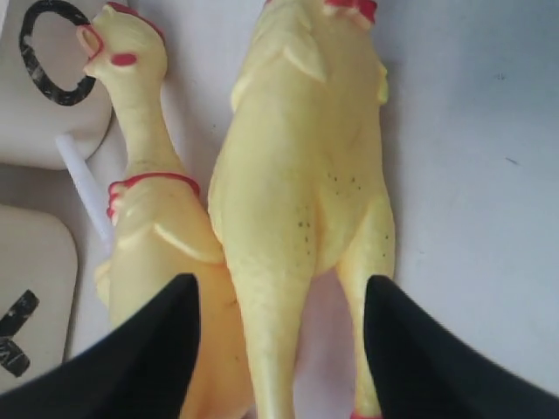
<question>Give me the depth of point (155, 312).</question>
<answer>Roughly 92 mm</answer>
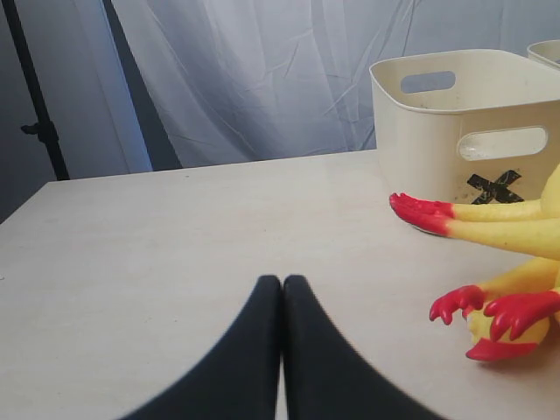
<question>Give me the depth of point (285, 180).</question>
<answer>Roughly 626 mm</answer>
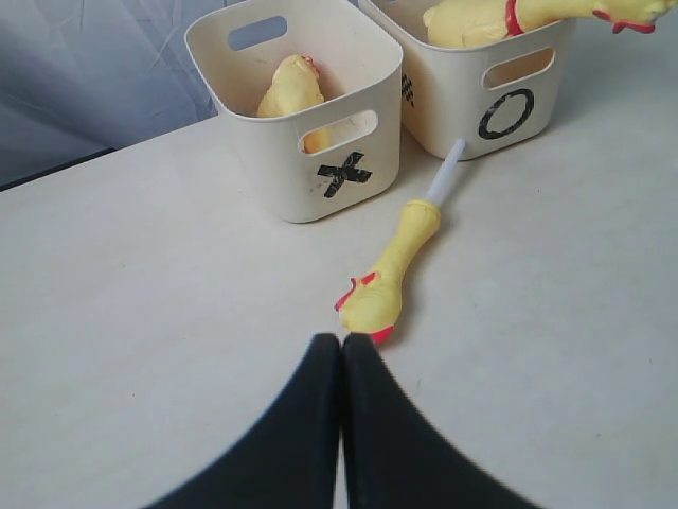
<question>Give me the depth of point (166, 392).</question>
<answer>Roughly 441 mm</answer>
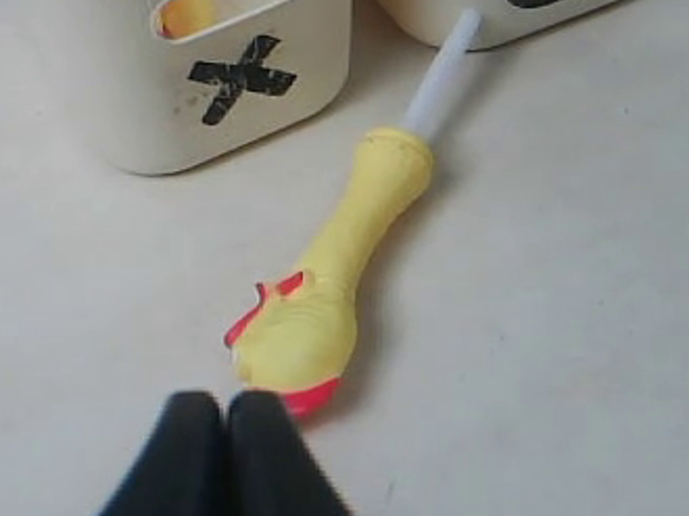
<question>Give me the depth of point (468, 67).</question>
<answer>Roughly 586 mm</answer>
